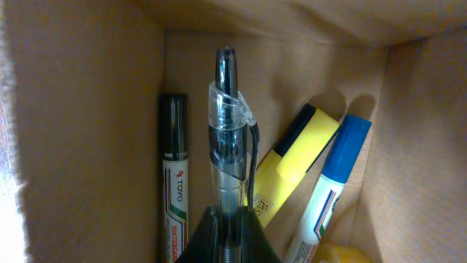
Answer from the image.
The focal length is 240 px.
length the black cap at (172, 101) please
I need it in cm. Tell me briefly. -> 3.9 centimeters end to end.
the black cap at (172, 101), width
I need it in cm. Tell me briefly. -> Around 1.6 centimeters, I'd say.
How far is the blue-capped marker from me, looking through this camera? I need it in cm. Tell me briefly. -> The camera is 13.5 centimeters from the blue-capped marker.
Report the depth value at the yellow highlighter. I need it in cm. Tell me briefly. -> Its depth is about 13.4 centimeters.
